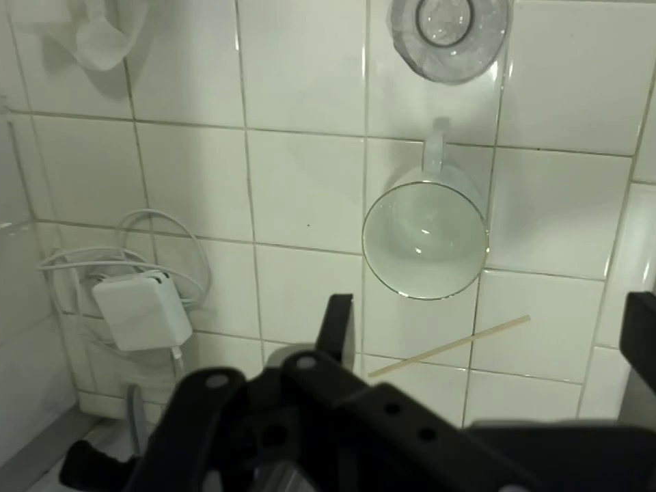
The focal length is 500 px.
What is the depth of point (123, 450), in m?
0.61
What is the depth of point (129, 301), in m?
0.50
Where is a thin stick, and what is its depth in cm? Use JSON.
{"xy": [449, 346], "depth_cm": 49.4}
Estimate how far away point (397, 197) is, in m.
0.35
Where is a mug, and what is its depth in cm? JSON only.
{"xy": [425, 239], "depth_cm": 38.4}
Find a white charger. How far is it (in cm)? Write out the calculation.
Location: (143, 311)
Edges: (126, 275), (160, 348)
Apparent span = √((160 − 126)² + (348 − 275)²) = 81 px
Real span ≈ 8.5 cm
Distance from the camera = focal length × real span / apparent span = 500 × 8.5 / 81 = 52.5 cm
